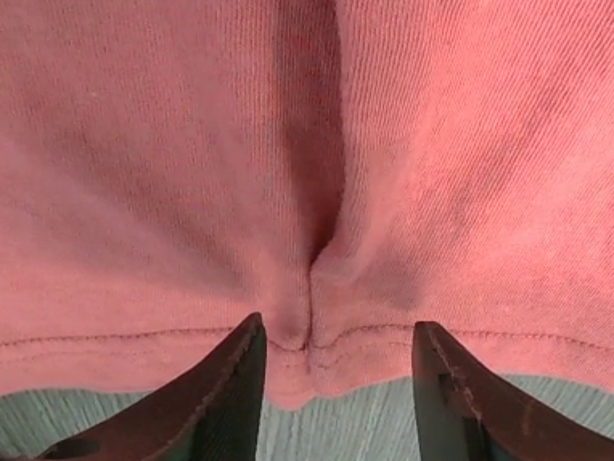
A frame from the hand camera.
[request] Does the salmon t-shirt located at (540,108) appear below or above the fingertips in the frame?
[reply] above
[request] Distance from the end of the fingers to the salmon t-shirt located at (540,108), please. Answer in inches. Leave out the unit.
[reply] 2.6
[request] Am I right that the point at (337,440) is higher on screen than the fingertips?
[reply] no
